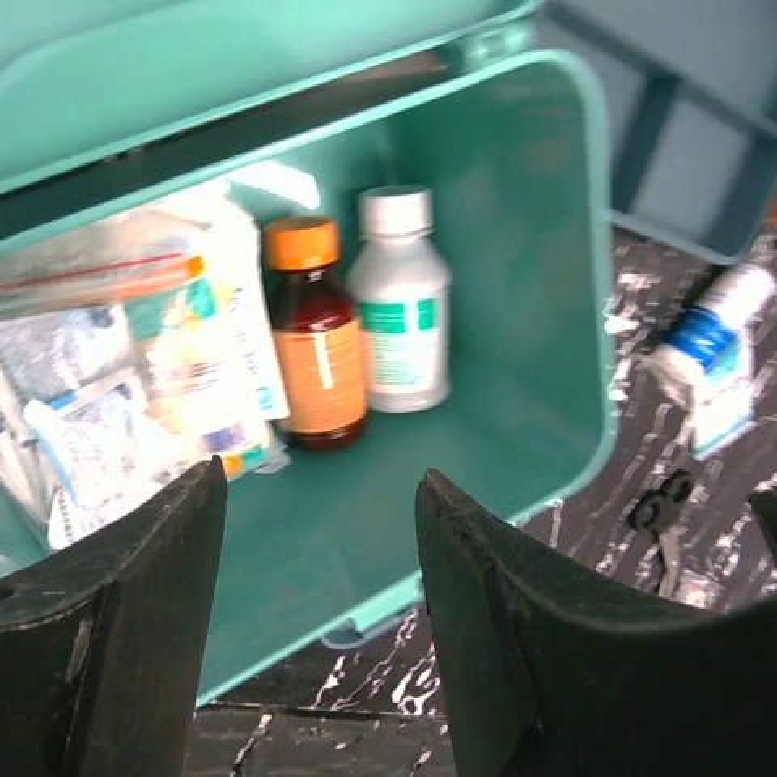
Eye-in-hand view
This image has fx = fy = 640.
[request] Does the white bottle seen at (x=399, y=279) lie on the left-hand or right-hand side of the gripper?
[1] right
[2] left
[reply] [1] right
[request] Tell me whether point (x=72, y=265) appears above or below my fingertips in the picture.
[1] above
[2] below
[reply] [1] above
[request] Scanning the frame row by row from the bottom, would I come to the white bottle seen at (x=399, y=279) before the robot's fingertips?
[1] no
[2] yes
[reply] [1] no
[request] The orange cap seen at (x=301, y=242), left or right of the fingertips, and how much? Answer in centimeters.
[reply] 0.9 cm left
